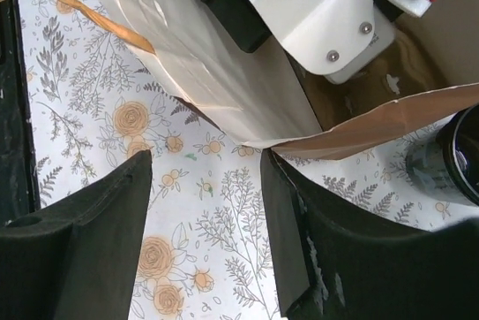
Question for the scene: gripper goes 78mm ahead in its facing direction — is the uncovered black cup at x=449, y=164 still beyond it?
No

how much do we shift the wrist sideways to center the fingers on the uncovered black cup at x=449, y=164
180mm right

